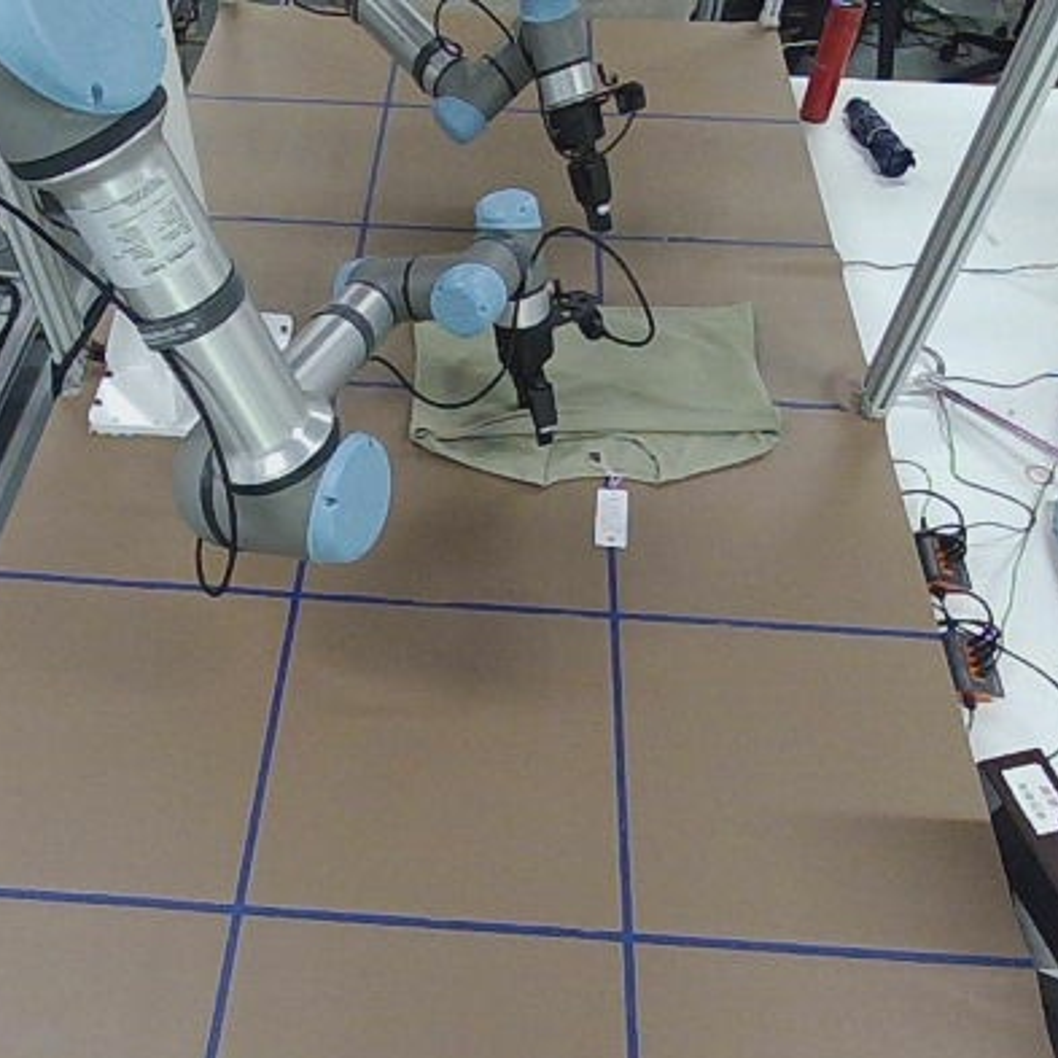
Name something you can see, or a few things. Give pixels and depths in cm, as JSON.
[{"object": "dark blue folded umbrella", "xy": [868, 125], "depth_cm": 203.9}, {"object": "red electronics board", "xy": [940, 553], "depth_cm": 137.5}, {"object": "red cylinder bottle", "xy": [838, 41], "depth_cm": 197.9}, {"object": "aluminium frame post", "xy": [1045, 49], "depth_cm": 102.4}]
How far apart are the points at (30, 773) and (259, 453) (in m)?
0.52
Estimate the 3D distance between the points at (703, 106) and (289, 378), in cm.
155.9
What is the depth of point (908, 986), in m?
0.98
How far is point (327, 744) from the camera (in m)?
1.13
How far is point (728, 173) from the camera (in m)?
1.81
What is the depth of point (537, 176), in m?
1.80
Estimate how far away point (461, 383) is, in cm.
146.0
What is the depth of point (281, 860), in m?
1.05
